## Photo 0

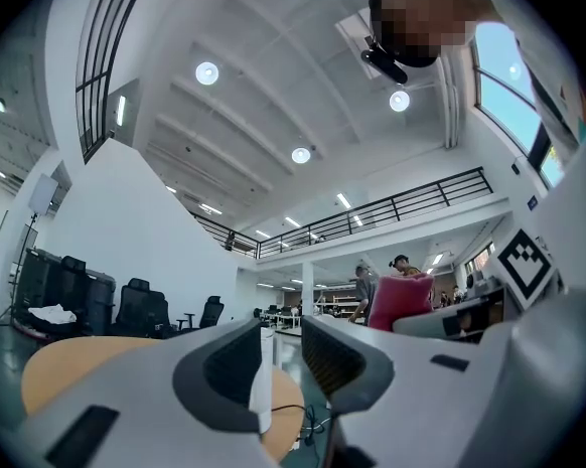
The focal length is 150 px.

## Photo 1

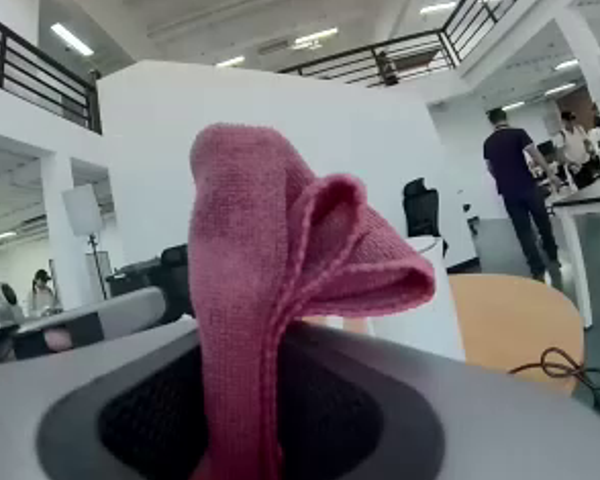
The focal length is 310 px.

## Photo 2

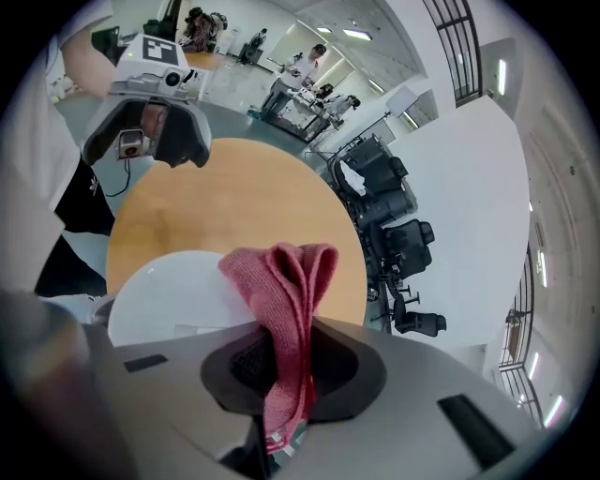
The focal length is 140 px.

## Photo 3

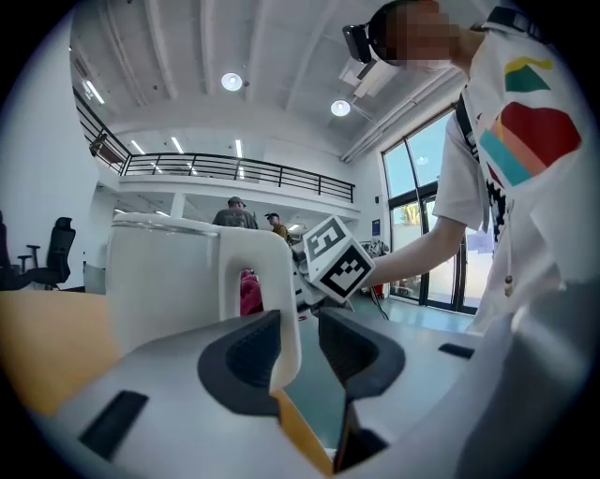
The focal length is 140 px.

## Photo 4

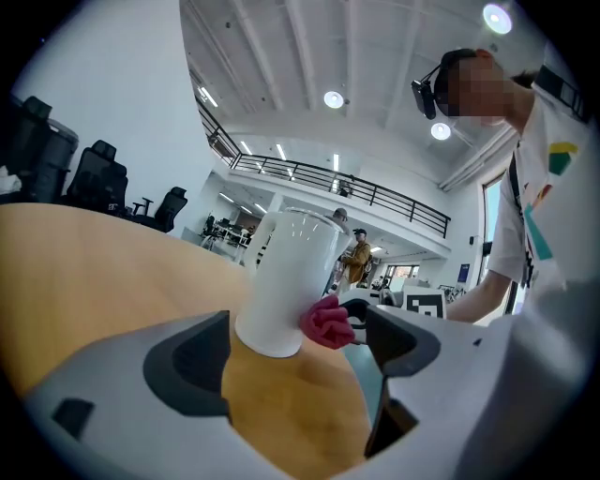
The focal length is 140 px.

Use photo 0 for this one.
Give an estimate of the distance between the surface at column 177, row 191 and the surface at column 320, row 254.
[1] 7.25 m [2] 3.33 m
1
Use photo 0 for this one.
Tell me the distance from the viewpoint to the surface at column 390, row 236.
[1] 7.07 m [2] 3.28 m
2
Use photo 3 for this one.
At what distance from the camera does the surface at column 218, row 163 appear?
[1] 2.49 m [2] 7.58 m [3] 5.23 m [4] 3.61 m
4
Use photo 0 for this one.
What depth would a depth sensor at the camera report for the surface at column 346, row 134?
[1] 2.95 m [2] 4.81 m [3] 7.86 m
2
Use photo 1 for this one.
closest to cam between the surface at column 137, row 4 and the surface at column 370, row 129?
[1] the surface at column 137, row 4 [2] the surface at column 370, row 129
2
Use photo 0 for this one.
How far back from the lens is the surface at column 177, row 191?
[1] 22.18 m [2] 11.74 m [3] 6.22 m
3
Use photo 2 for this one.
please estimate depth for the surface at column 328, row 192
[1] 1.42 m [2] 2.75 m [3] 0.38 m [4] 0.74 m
4
